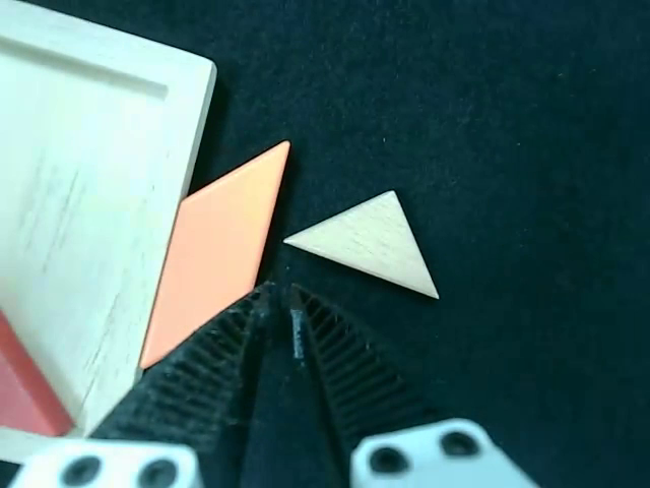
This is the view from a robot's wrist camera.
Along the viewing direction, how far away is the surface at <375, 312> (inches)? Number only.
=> 5.6
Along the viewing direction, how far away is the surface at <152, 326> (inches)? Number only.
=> 5.1
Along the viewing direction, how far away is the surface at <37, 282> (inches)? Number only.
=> 5.1
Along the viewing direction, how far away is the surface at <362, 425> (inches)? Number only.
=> 3.3
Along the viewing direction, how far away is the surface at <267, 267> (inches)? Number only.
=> 5.4
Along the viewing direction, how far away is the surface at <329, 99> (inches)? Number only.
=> 5.4
